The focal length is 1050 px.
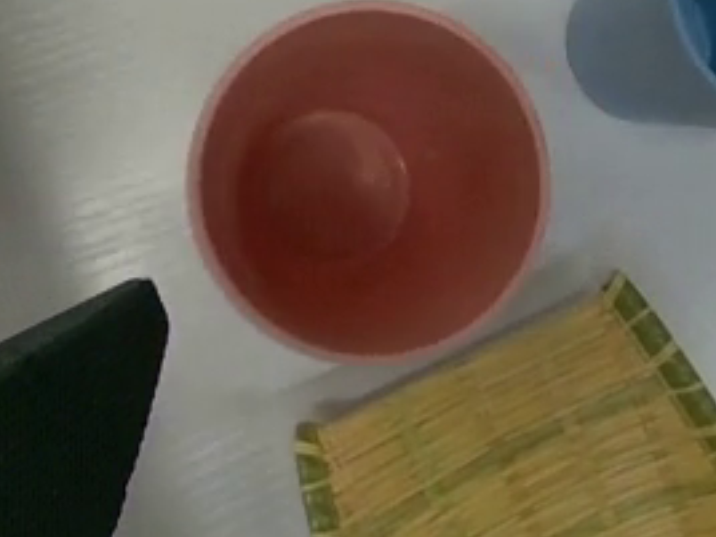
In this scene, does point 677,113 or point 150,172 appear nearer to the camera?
point 677,113

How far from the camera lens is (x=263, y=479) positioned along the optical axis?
37.8 cm

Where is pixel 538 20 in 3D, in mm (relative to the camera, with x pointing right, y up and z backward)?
(67, 92, -380)

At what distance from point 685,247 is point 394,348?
0.179 m

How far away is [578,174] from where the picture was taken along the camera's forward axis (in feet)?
1.264

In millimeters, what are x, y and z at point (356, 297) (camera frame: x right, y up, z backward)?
(0, -9, -329)

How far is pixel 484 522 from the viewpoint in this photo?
14.71 inches

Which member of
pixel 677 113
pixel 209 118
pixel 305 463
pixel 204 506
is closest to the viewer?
pixel 209 118

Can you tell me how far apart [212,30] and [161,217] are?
0.219 ft

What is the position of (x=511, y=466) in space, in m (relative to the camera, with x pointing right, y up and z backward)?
(0.054, -0.069, -0.371)

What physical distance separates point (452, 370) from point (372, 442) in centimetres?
3.6

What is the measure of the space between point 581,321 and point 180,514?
0.498ft

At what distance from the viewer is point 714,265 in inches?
15.47

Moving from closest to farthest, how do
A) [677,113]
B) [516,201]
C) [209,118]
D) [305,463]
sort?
[209,118]
[516,201]
[677,113]
[305,463]

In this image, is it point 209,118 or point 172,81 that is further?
point 172,81

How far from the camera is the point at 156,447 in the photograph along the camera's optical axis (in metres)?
0.374

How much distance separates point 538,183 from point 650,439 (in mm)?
154

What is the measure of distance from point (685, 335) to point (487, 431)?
9.0 cm

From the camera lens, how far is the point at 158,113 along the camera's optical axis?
368 millimetres

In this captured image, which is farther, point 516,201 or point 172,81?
point 172,81

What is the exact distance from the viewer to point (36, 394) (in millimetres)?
115

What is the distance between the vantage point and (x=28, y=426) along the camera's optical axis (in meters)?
0.113

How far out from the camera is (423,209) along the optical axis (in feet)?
1.182
